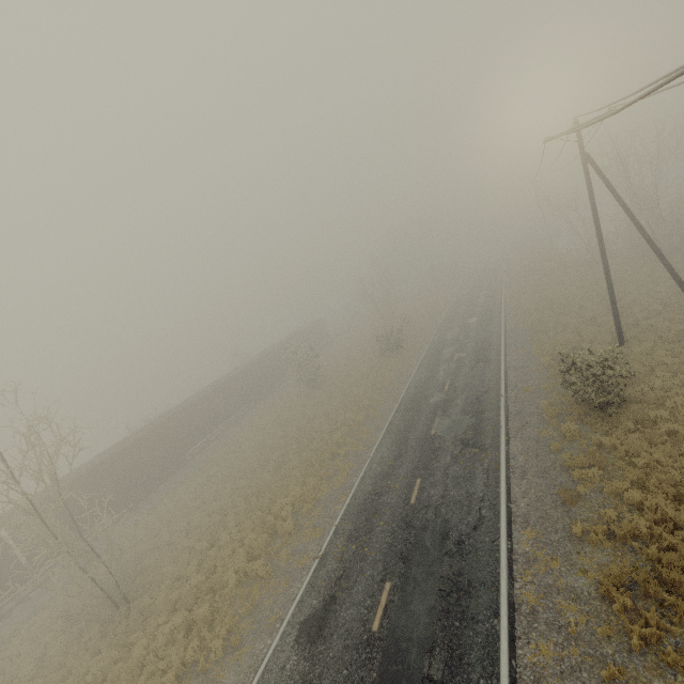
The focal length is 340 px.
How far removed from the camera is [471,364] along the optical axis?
25328 millimetres

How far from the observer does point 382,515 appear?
1466 cm

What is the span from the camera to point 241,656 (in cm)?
1167

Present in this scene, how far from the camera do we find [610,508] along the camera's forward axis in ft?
35.4

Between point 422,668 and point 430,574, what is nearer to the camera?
point 422,668

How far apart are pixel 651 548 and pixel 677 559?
2.00ft

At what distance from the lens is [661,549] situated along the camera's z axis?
30.6 feet

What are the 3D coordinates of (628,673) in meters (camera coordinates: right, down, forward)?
(6.15, 7.11, 7.32)

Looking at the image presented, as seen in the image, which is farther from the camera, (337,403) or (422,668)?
(337,403)

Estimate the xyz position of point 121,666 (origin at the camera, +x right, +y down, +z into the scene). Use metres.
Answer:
(-8.75, 12.86, 13.56)

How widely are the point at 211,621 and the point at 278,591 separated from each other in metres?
2.99

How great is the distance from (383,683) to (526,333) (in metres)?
24.5

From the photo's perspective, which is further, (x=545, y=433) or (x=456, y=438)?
(x=456, y=438)

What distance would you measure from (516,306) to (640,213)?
1163cm

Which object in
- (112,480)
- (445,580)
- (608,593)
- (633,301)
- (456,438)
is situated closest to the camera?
(608,593)

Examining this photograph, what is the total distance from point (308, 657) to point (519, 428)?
12.7m

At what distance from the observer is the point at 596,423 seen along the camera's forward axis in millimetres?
14742

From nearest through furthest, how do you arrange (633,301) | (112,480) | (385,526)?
1. (385,526)
2. (633,301)
3. (112,480)

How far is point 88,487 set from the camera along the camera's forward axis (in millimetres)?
24438

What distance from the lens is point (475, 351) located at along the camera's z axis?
27625 millimetres

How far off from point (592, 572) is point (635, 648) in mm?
1892

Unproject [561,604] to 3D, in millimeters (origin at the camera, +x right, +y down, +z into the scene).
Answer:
(5740, 6857, 8938)
